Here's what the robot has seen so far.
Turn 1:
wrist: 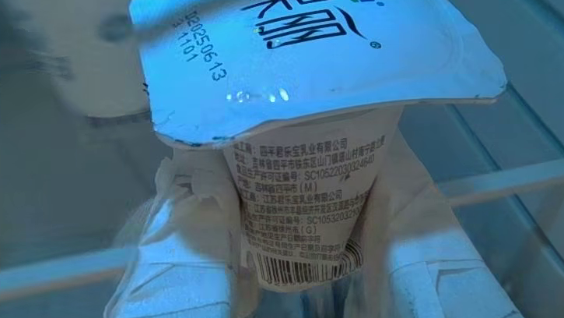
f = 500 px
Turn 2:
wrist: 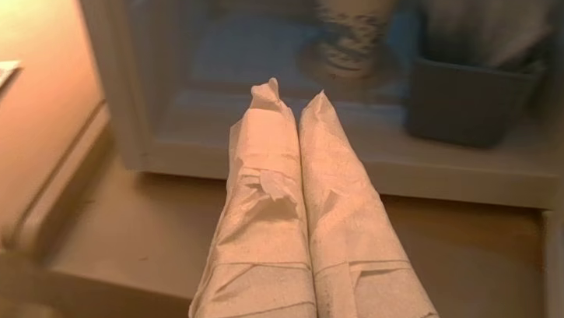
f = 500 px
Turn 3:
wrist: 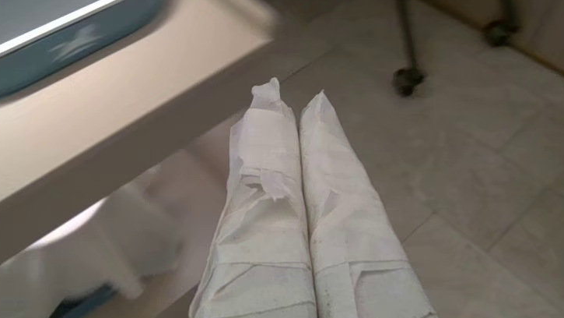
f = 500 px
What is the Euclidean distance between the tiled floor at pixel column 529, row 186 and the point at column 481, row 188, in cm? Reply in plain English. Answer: Roughly 14.7 cm.
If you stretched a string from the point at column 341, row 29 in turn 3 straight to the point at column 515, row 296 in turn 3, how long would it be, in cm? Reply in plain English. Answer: Roughly 113.3 cm in a straight line.
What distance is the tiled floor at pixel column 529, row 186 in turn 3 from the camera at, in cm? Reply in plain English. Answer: About 159.5 cm from the camera.
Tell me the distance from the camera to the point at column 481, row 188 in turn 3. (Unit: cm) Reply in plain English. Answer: 158.6 cm.
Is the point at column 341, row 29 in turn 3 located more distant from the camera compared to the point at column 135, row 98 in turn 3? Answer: yes
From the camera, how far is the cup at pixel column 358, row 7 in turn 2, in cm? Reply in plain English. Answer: Depth: 40.2 cm.
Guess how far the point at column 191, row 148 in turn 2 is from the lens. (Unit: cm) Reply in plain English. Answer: It's 40.2 cm away.
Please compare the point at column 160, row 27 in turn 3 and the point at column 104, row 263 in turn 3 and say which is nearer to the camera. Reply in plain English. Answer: That would be the point at column 160, row 27 in turn 3.
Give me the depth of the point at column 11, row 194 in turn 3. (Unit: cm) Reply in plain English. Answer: 48.1 cm or so.
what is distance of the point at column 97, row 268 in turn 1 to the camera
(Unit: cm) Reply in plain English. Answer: Maybe 16.3 cm.
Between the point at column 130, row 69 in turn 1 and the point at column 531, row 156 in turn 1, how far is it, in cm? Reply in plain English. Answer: Estimated: 16.0 cm.
